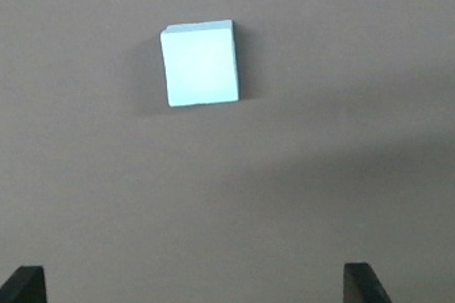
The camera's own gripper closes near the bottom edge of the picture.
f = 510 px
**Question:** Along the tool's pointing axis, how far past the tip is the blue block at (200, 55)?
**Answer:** 263 mm.

